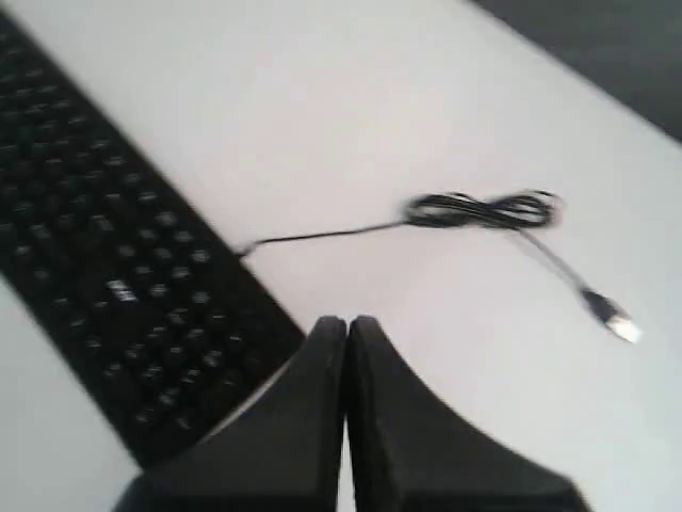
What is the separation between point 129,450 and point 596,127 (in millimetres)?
413

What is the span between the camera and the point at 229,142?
417mm

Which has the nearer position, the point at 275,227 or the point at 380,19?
the point at 275,227

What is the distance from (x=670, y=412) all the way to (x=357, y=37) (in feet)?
1.195

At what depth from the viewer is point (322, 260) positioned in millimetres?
386

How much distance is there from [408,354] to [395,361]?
28.0 centimetres

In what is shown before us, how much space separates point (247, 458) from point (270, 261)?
1.073 ft

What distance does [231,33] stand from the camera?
44.9 cm

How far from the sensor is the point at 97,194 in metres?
0.381

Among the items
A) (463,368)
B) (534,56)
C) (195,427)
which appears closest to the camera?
(195,427)

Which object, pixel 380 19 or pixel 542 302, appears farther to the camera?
pixel 380 19

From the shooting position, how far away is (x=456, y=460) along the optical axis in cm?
6.1

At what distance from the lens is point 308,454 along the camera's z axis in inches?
2.43

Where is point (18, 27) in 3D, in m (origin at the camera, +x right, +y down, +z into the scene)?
(-0.265, -0.171, 0.436)

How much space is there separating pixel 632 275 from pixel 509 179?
11.0cm

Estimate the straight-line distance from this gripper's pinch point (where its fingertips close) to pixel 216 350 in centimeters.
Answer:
24.3

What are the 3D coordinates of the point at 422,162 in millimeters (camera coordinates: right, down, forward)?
(64, -57, 412)

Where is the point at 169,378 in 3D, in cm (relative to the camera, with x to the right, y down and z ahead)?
(-11.0, 9.2, 34.1)

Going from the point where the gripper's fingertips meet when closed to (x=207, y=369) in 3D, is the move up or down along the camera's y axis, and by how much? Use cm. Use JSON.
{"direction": "down", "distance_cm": 5.3}

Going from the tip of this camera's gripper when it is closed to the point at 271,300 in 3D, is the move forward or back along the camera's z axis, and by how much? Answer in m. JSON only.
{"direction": "forward", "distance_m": 0.236}

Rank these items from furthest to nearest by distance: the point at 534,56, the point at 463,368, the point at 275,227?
the point at 534,56, the point at 275,227, the point at 463,368

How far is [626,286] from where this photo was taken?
0.380m

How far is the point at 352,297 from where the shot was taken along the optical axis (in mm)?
377

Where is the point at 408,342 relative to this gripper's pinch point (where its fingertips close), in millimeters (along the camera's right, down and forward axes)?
(46, 42, 247)

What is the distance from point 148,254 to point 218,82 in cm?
15.8

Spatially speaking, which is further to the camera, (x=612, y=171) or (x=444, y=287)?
(x=612, y=171)

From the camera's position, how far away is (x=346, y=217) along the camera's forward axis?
1.301 ft
